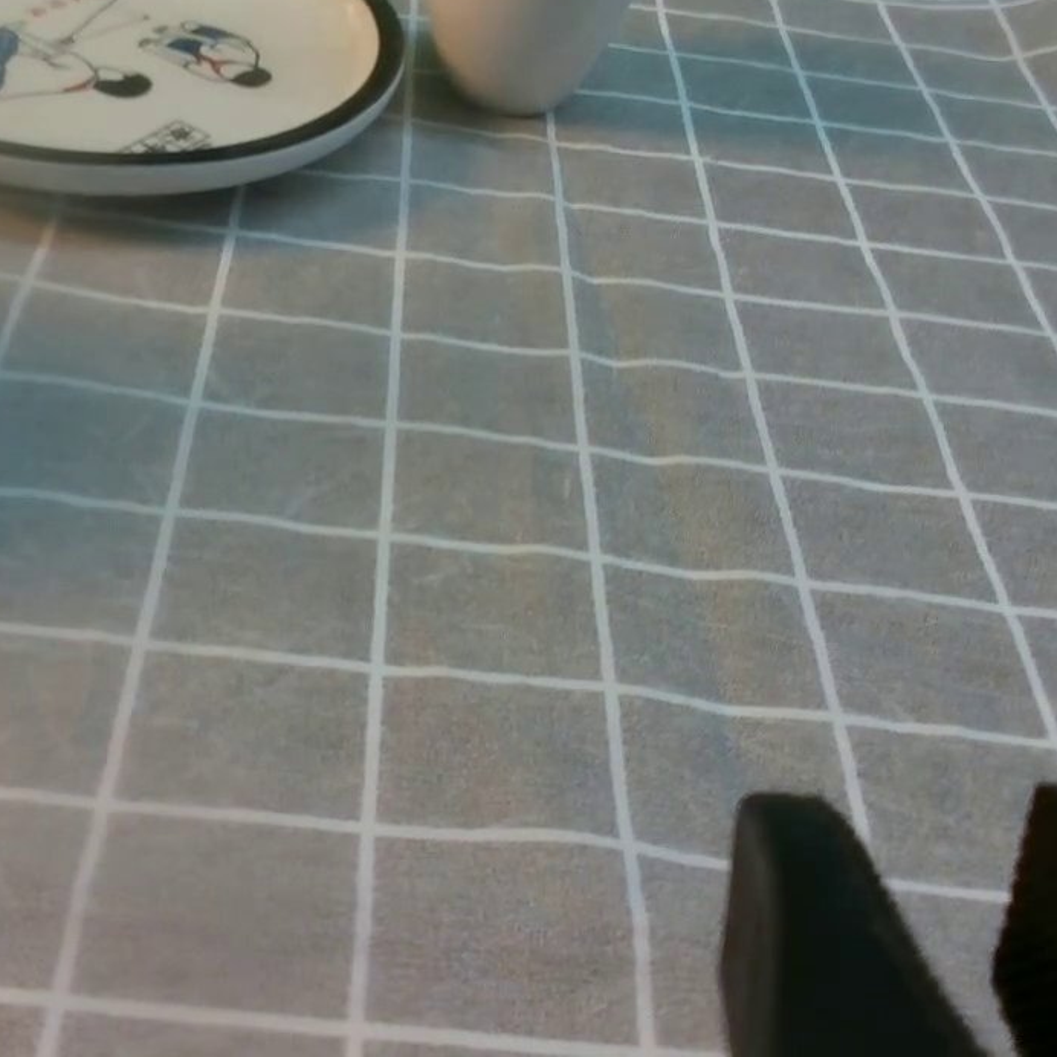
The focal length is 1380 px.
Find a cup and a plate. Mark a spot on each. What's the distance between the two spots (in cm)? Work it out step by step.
Cup: pixel (526, 12), depth ~ 43.3 cm
Plate: pixel (51, 74), depth ~ 43.3 cm
Difference in the image plane ~ 14.9 cm
Depth difference = 43.3 - 43.3 = 0.0 cm
Straight-line distance = sqrt(difference in the image plane**2 + depth difference**2) = sqrt(14.9**2 + 0.0**2) = 14.9 cm
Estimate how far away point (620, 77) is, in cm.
50.0
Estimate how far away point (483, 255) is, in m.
0.405
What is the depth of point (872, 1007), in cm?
8.5
